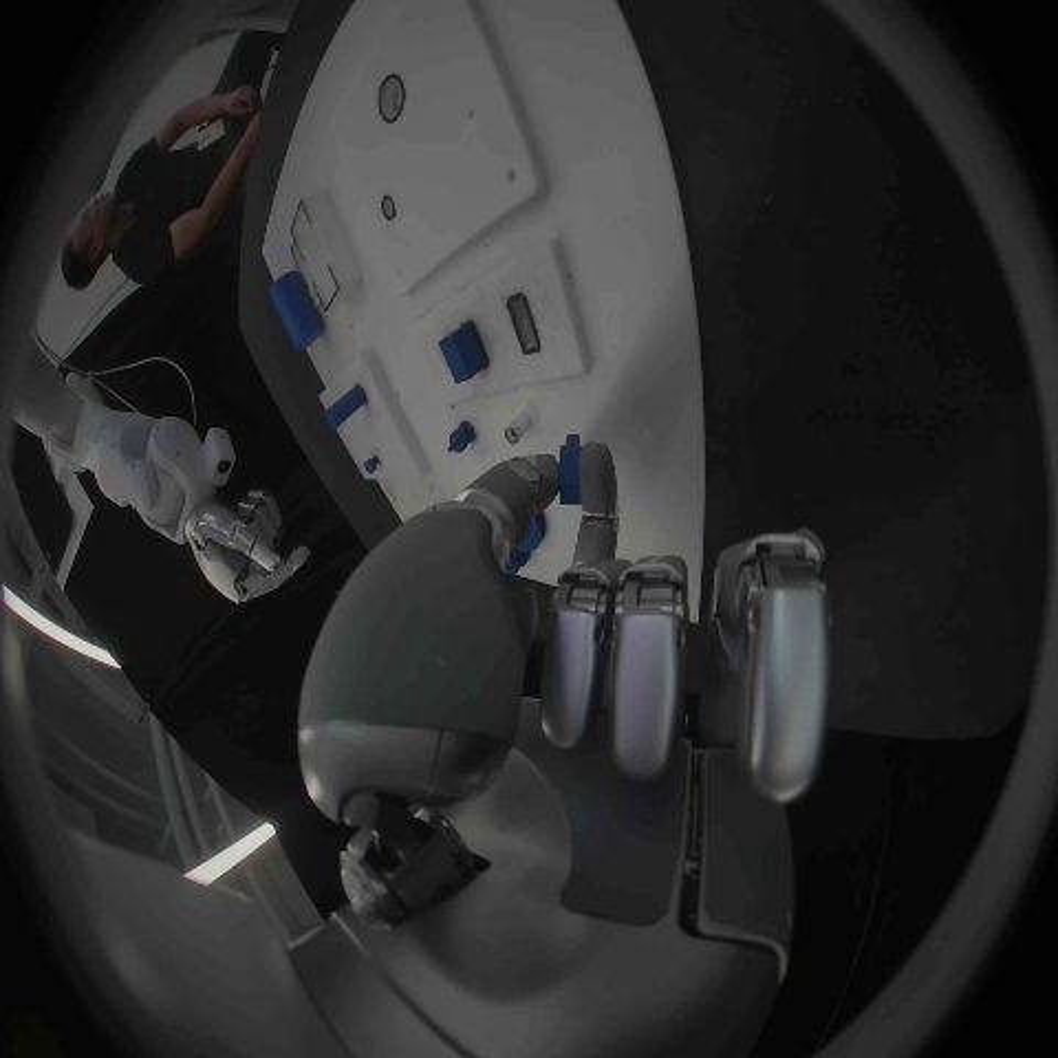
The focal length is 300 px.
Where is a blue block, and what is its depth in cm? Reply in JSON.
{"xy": [463, 353], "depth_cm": 14.4}
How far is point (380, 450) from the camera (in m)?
0.29
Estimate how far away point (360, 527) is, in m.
0.63
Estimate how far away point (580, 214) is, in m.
0.10
